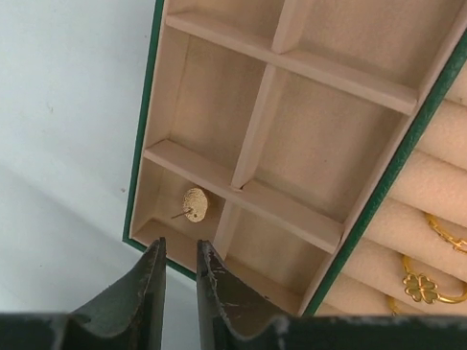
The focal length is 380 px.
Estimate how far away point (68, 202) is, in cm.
22.4
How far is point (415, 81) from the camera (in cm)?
10.7
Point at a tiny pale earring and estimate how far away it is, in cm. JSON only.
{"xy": [194, 204], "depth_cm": 16.9}
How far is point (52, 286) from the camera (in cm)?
27.6
